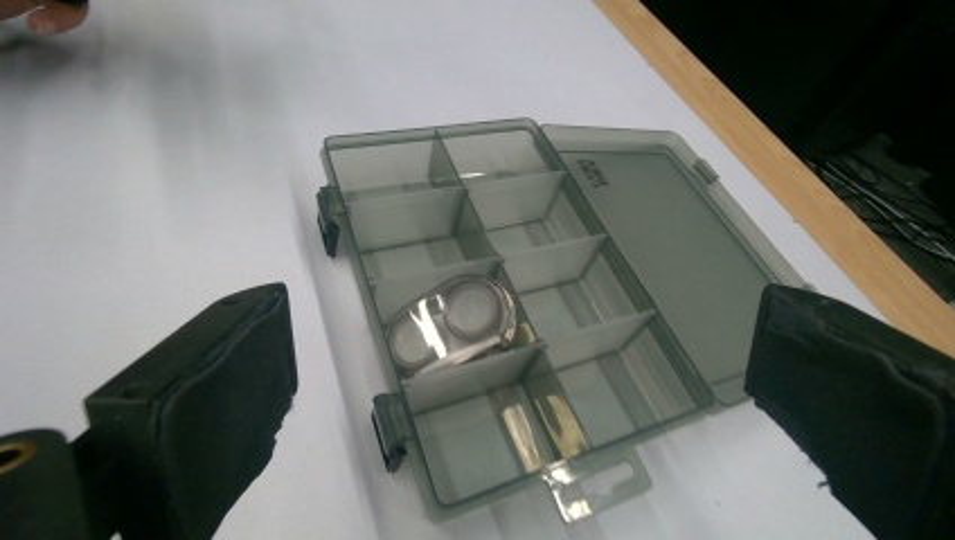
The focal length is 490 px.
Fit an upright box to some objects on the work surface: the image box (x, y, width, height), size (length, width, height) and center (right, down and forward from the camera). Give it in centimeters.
- clear plastic compartment box: [318, 119, 484, 403], [27.7, 21.1, 4.3], [6.9, 0.1, 27.2] cm

